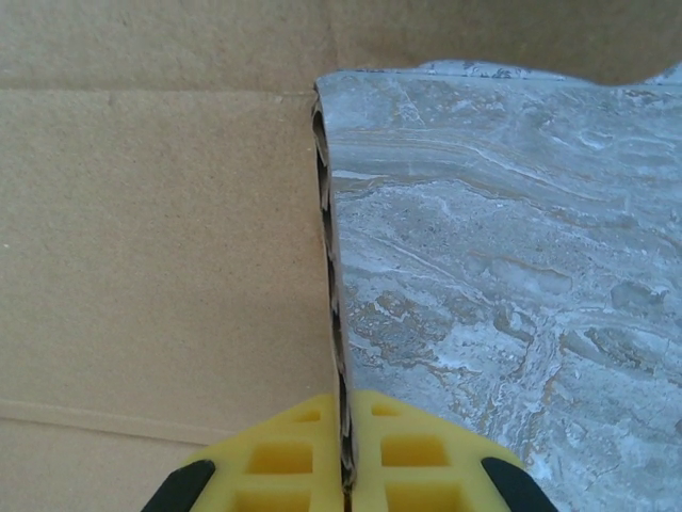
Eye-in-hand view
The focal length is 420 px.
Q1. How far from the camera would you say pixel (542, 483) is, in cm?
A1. About 22.1 centimeters.

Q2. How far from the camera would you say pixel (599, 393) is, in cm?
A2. About 23.9 centimeters.

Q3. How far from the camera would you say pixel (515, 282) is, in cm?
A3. About 27.3 centimeters.

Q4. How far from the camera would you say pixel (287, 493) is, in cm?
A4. About 6.0 centimeters.

